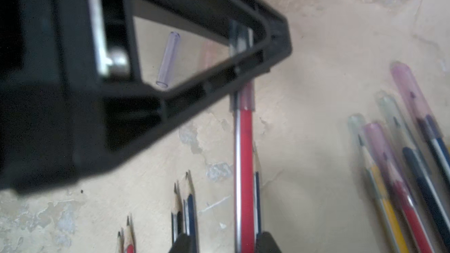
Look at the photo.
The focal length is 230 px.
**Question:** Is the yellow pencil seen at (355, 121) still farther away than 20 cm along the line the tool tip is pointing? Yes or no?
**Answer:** No.

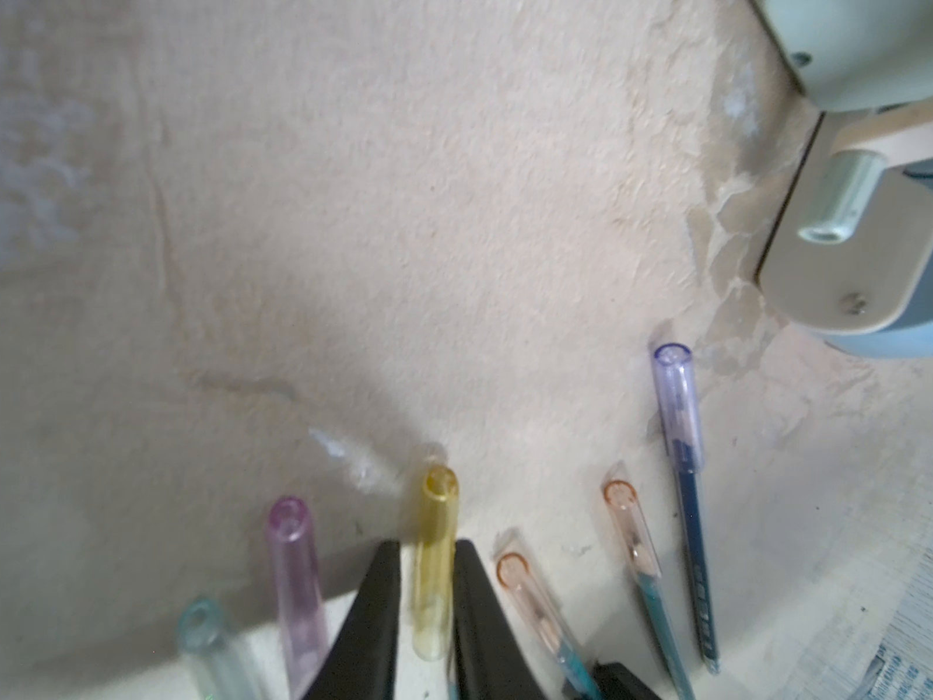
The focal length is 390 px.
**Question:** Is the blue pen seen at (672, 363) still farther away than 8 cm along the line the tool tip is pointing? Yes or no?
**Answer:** No.

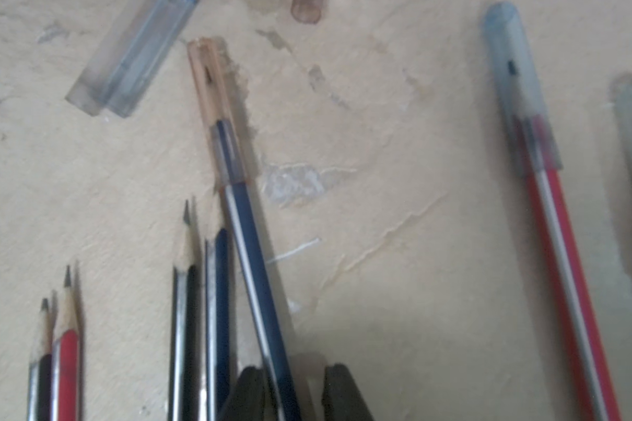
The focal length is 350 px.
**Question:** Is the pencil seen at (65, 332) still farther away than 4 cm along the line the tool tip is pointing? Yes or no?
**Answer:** No.

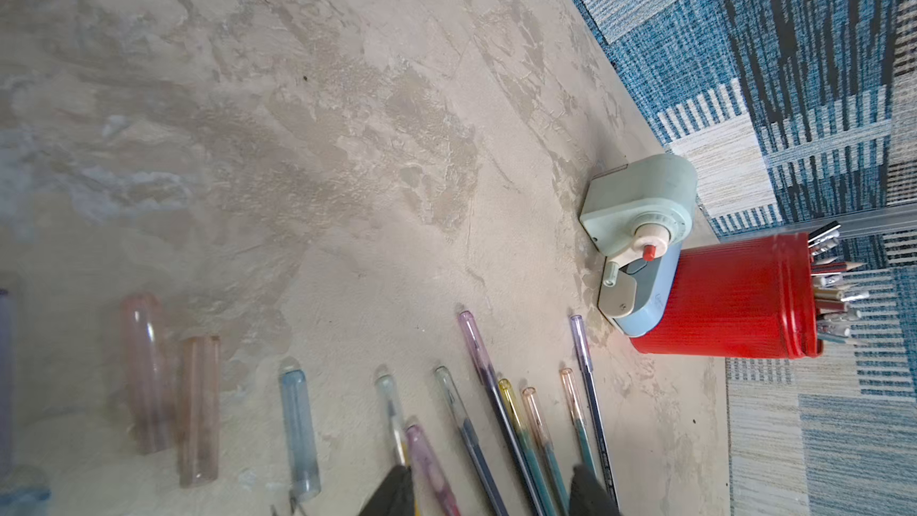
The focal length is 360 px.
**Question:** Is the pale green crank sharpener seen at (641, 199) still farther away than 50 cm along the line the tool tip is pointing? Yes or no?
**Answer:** No.

